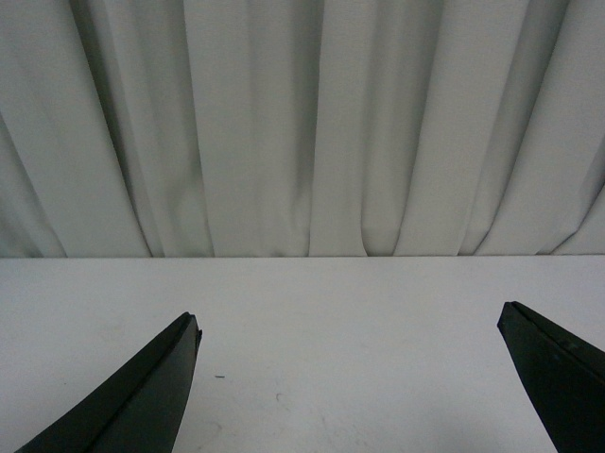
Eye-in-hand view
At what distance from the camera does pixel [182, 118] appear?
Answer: 446mm
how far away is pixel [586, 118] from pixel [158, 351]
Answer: 505mm
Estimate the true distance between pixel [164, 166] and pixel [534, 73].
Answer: 448mm
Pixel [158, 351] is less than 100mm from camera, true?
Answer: yes
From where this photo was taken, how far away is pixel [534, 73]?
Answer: 413mm
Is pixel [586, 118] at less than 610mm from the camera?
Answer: yes
